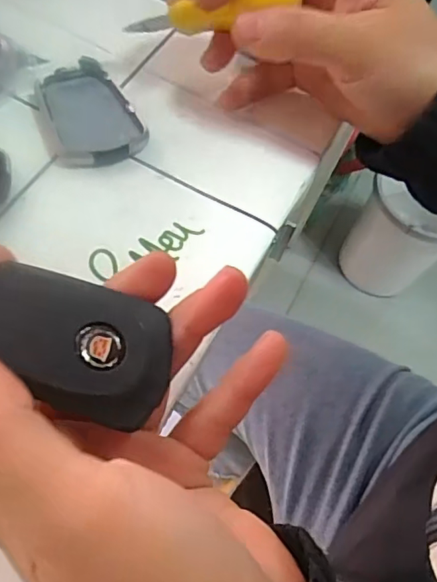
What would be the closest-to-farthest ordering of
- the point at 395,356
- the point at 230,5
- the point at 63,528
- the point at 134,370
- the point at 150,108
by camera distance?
the point at 63,528 → the point at 134,370 → the point at 230,5 → the point at 150,108 → the point at 395,356

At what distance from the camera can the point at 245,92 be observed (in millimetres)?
283

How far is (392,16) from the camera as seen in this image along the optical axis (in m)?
0.23

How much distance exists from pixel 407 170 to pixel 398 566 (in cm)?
20.4

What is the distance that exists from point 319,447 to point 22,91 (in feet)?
1.08

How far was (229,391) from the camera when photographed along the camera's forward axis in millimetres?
154

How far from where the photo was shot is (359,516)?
318mm

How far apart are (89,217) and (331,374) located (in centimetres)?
29.3

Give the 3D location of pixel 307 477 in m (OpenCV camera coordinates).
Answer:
(0.072, 0.153, 0.422)

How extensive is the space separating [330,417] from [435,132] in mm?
260

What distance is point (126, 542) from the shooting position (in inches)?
3.74

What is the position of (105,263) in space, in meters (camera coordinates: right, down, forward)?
(-0.048, -0.011, 0.224)

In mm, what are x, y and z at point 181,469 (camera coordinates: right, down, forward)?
(-11, 53, 150)

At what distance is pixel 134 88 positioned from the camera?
0.28 meters

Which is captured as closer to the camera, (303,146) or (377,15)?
(377,15)

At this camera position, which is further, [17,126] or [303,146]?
[303,146]

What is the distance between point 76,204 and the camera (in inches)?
9.33

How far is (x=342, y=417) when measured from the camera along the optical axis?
436 mm

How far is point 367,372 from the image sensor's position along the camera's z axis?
1.539 ft

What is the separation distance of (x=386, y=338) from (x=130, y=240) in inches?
40.70

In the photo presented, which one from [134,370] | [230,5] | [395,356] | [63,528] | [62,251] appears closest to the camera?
[63,528]

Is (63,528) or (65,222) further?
(65,222)

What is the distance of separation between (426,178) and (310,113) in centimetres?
7.0
